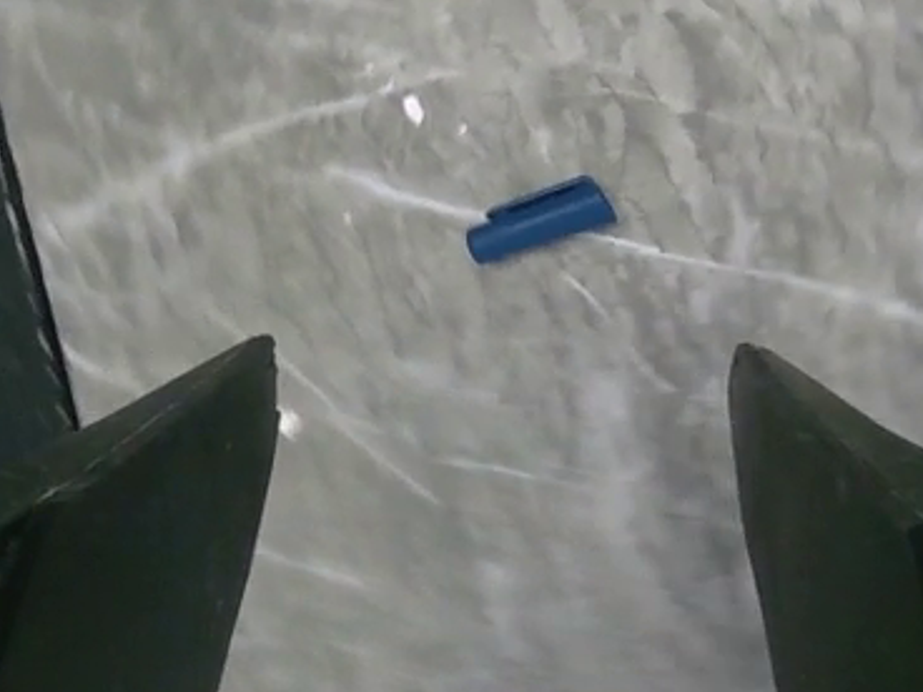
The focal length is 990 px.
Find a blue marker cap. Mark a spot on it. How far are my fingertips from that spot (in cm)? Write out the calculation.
Where the fingertips would meet: pixel (497, 370), depth ≈ 14.9 cm
Blue marker cap: pixel (568, 209), depth ≈ 27.0 cm
Ahead = object depth - fingertip depth = 27.0 - 14.9 = 12.1 cm
Right of the fingertips ≈ 1.5 cm
Down from the fingertips ≈ -2.9 cm
Straight-line distance = √(ahead² + right² + down²) = √(12.1² + 1.5² + (-2.9)²) = 12.5 cm
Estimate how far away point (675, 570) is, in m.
0.292
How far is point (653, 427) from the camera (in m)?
0.285
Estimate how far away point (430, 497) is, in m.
0.303
